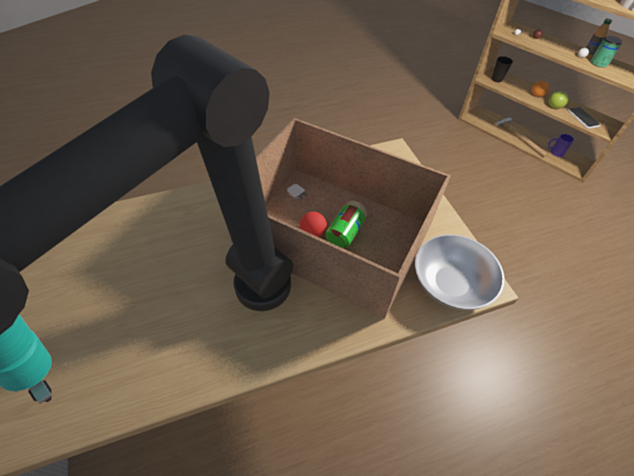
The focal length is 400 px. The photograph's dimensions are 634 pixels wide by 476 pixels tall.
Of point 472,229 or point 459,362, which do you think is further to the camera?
point 472,229

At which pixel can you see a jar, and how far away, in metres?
(346, 224), 0.922 metres

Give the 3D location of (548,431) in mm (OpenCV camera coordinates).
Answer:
(788, 658, 1362)

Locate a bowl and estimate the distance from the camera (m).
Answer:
(459, 272), 0.923 m

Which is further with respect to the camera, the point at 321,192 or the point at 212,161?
the point at 321,192

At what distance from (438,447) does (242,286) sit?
94.3 centimetres

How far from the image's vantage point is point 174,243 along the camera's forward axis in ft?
3.143

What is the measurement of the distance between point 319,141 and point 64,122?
78.45 inches

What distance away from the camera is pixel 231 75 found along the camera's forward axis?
1.387ft

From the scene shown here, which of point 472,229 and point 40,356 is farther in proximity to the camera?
point 472,229

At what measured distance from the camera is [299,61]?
2738 millimetres

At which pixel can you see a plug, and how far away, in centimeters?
(296, 192), 105.2 centimeters

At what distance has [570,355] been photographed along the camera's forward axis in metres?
1.524

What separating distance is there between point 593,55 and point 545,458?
5.588 feet

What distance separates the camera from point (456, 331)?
5.162 feet

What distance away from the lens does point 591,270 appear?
1.759 metres

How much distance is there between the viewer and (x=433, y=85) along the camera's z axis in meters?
2.601

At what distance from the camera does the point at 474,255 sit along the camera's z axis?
3.035 ft

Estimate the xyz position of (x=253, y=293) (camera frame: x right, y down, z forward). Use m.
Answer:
(-0.133, 0.116, 0.843)

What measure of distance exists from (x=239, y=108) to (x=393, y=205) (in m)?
0.638
